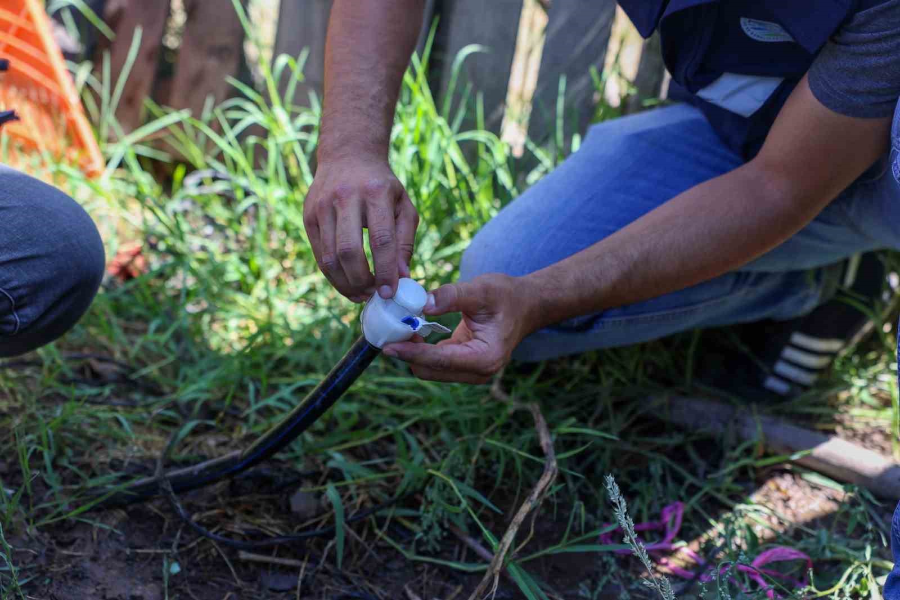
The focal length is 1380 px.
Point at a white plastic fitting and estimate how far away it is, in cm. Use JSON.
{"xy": [398, 316], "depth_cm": 106.4}
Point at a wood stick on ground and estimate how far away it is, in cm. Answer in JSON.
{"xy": [270, 559], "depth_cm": 120.0}
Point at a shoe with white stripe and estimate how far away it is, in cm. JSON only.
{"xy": [822, 330], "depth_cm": 153.4}
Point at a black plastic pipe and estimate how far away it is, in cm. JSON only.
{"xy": [265, 442], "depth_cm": 118.3}
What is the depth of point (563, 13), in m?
1.63
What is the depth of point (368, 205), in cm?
109.0
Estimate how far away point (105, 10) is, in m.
1.96
